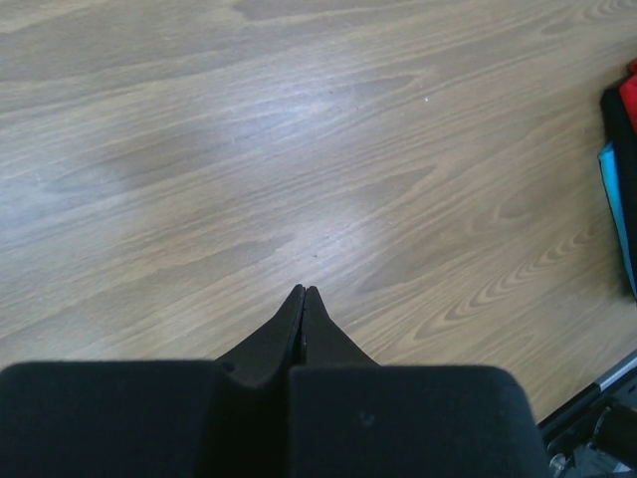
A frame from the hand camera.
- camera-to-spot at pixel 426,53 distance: 12 in
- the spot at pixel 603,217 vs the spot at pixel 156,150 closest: the spot at pixel 156,150
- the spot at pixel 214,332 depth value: 11 in
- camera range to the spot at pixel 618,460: 17 in
